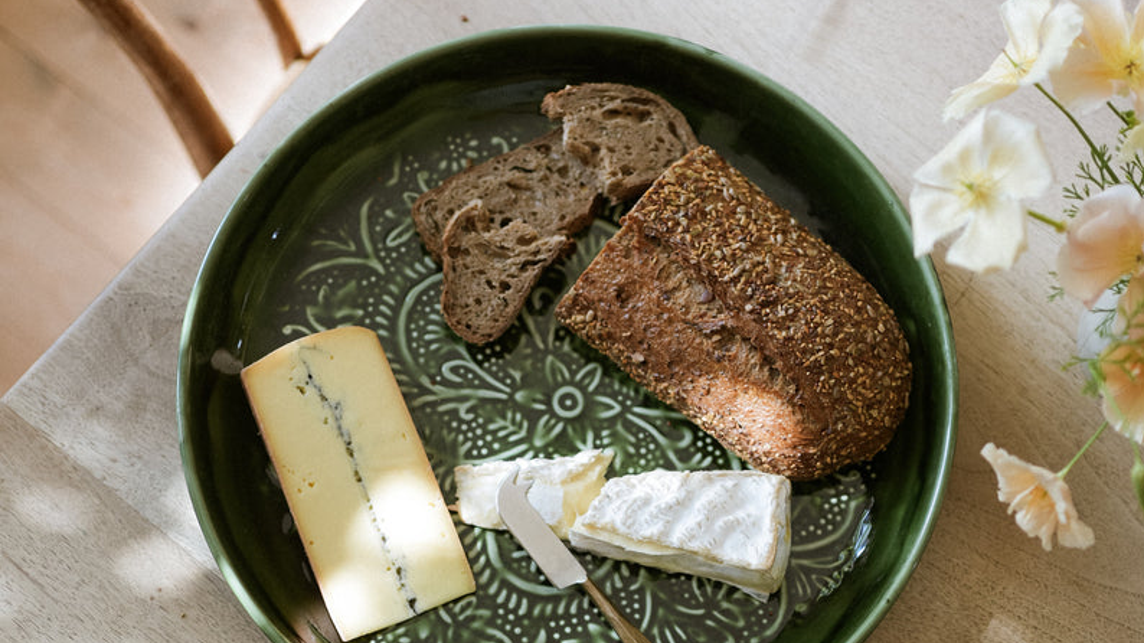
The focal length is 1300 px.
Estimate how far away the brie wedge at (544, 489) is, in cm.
92.6
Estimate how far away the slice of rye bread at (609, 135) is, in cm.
97.6
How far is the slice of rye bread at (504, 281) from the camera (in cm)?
95.2
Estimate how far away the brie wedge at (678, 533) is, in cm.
90.8
